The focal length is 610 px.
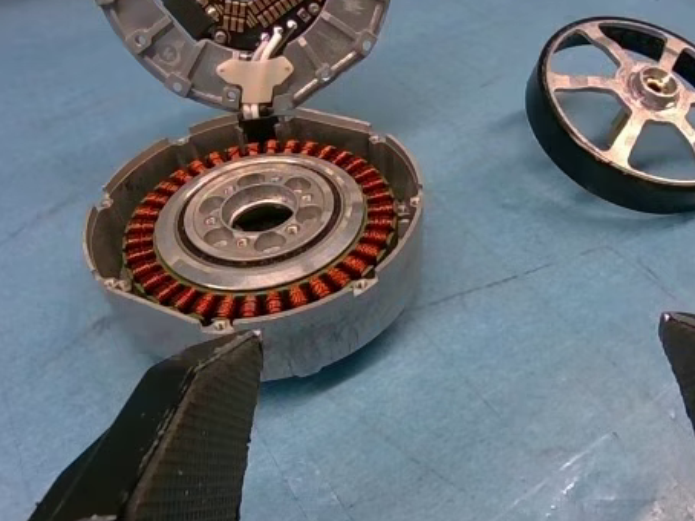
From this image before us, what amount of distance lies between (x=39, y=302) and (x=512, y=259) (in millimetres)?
147

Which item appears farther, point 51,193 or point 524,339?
point 51,193

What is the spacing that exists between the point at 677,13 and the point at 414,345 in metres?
0.244

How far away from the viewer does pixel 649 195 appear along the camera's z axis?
19.2cm

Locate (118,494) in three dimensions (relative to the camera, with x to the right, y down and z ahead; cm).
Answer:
(-2.3, 2.4, 6.4)

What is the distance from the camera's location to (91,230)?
164mm

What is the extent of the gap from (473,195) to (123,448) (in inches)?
6.38

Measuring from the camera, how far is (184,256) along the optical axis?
0.162 m

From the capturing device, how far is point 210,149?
19.8 cm

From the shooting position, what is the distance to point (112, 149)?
0.244 metres

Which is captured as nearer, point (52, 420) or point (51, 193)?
point (52, 420)

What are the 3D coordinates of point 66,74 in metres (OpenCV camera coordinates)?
(-0.127, -0.085, 0.285)

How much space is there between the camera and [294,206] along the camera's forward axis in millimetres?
175

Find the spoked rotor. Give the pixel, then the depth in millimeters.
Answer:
[643,114], 198 millimeters

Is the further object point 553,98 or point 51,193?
point 51,193

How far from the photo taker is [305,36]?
19.2cm

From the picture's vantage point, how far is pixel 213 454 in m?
0.086
